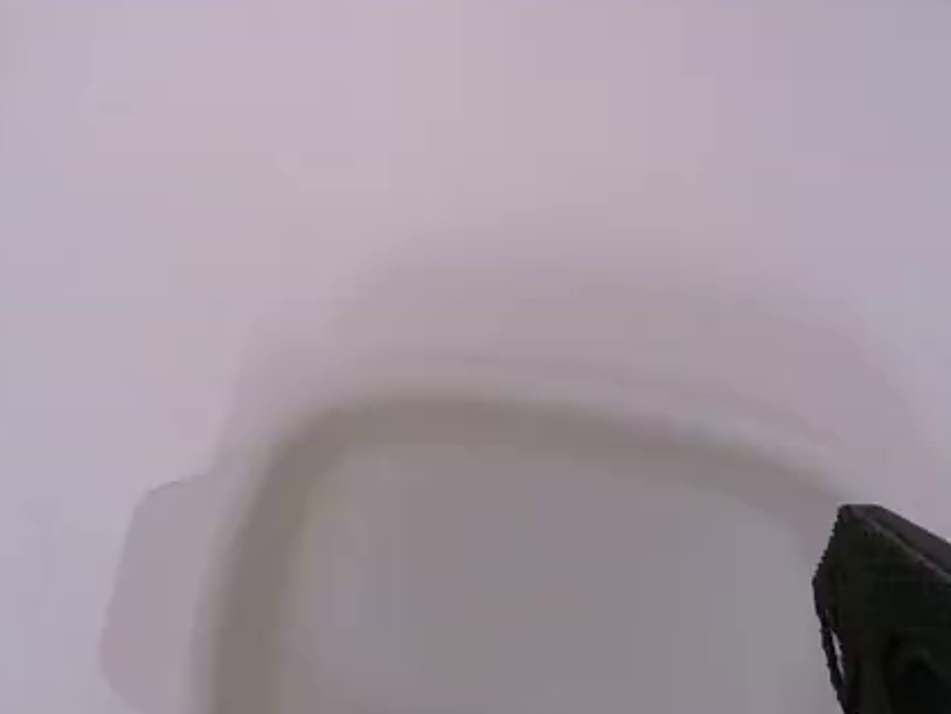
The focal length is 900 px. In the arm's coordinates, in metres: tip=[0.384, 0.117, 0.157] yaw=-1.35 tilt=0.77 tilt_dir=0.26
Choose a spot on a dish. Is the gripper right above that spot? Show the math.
Dish: pixel (553, 591)
Where the gripper would land: (426, 542)
Offset right in the picture ≈ 0.038 m
Offset up in the picture ≈ -0.015 m
Picture right, in the arm's axes = (cos(yaw), sin(yaw)) = (cos(-1.35), sin(-1.35)) = (0.219, -0.976)
Picture up, in the arm's axes = (-sin(yaw), cos(yaw)) = (0.976, 0.219)
Move = offset right · picture right + offset up · picture up = 0.038 · (0.219, -0.976) + (-0.015) · (0.976, 0.219) = (-0.006, -0.040) m
New position = tip + move = (0.384, 0.117) + (-0.006, -0.040) = (0.378, 0.077) m
Distance to move = √((-0.006)² + (-0.040)²) = 0.040 m
Lined up (within 0.02 m)? 0.040 ≥ 0.02, so no
